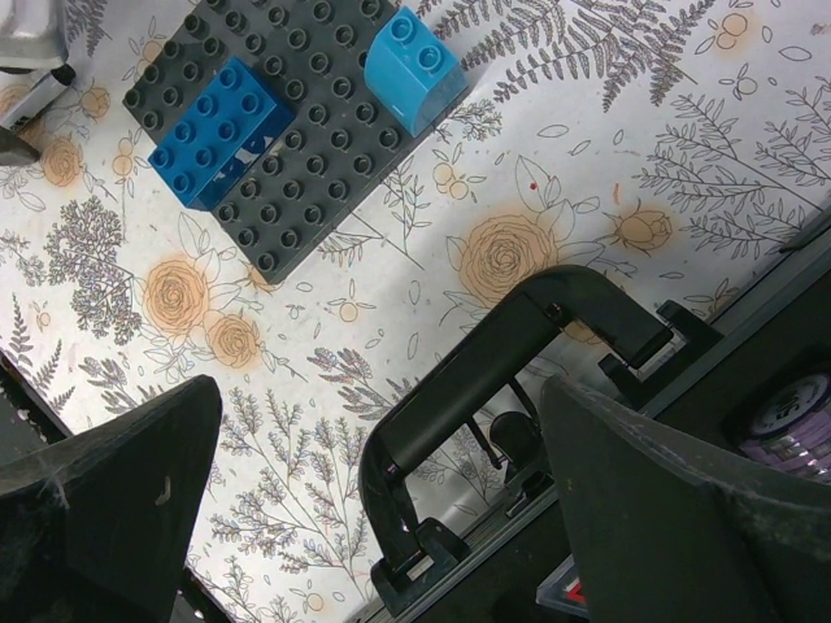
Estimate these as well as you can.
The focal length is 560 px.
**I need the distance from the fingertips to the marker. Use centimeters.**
I estimate 28.3 centimetres.

